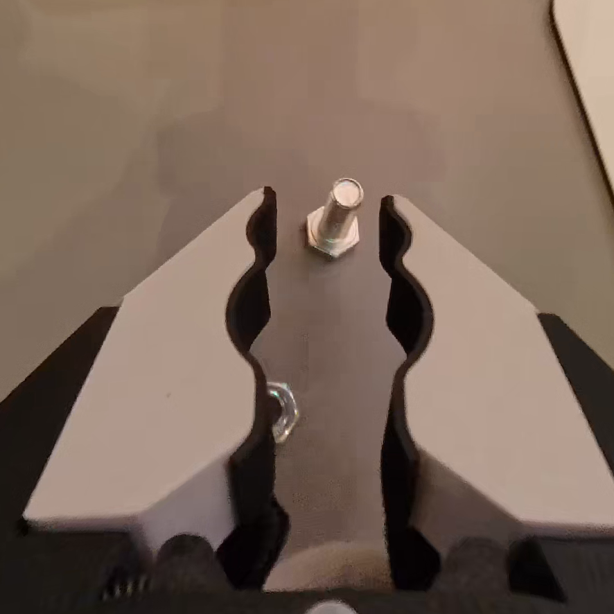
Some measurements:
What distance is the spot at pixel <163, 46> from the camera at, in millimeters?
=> roughly 192 millimeters
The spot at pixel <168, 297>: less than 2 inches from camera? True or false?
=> false
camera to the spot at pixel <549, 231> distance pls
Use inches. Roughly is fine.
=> roughly 8 inches
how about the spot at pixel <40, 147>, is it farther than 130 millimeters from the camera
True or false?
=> true
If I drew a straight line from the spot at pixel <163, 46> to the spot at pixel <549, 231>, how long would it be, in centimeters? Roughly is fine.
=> roughly 15 centimeters
